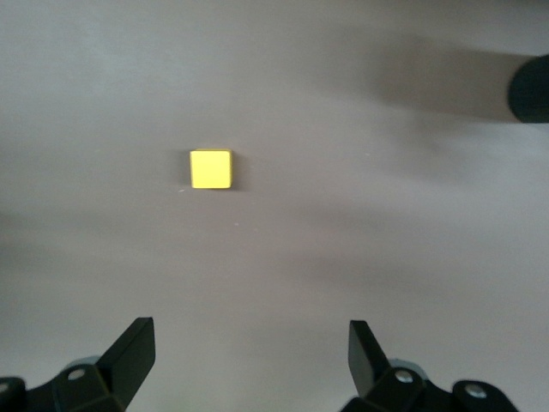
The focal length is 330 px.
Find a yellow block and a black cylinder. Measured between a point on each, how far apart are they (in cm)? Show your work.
Yellow block: at (210, 163), depth ≈ 43.7 cm
Black cylinder: at (528, 89), depth ≈ 44.7 cm
Difference in the image plane ≈ 44.1 cm
Depth difference = 44.7 - 43.7 = 1.0 cm
Total distance = sqrt(difference in the image plane^2 + depth difference^2) = sqrt(44.1^2 + 1.0^2) = 44.1 cm
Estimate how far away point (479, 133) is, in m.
0.501
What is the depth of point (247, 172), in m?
0.493
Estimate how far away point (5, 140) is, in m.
0.460
